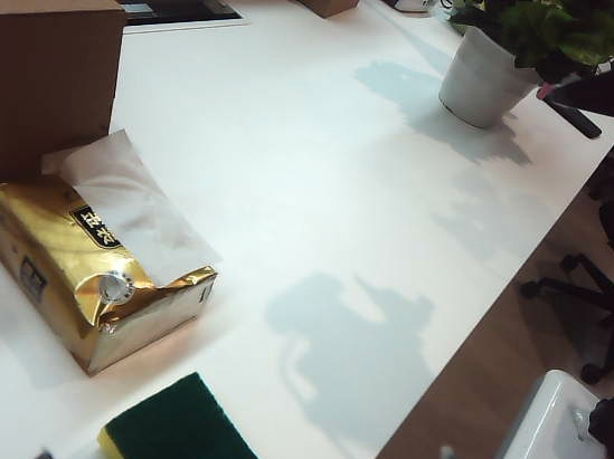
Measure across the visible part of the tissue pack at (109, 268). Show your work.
Real size ≈ 13.9 cm
Opposite edges: (41, 178), (161, 336)
Size in pixels = √((161 − 41)² + (336 − 178)²) = 198 px
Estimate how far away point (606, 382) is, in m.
1.908
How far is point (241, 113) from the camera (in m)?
0.626
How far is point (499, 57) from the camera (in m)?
0.784
